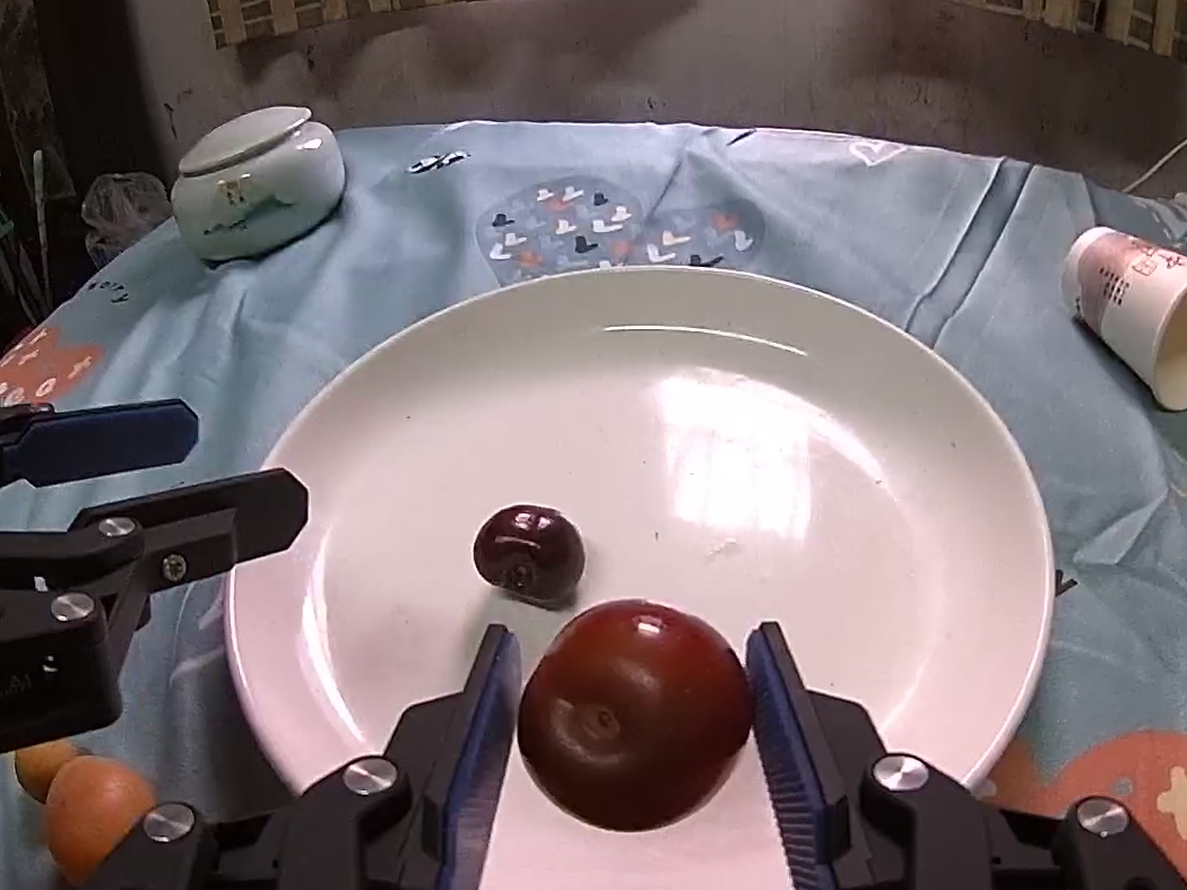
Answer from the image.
Query: Which vertical edge of the picture, left or right, is nearest to the lidded ceramic jar located at (257, 199)? Format: JSON
Result: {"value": "left"}
Query: After turning the image a quarter turn clockwise, would the paper cup located at (1155, 318) sit above or below the small dark cherry located at (530, 552)? Format: JSON
Result: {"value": "below"}
Query: Which direction, right or left, would the paper cup located at (1155, 318) need to go to end up on the other side of the larger dark red plum located at (635, 731) as seen by the camera? Format: JSON
Result: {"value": "left"}
Query: Looking through the camera, which side of the small dark cherry located at (530, 552) does the lidded ceramic jar located at (257, 199) not sit on, left or right? Format: JSON
Result: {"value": "right"}
Query: In a camera frame with z pointing forward, is the z-offset from the larger dark red plum located at (635, 731) to the lidded ceramic jar located at (257, 199) positive or negative? Format: JSON
Result: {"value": "positive"}
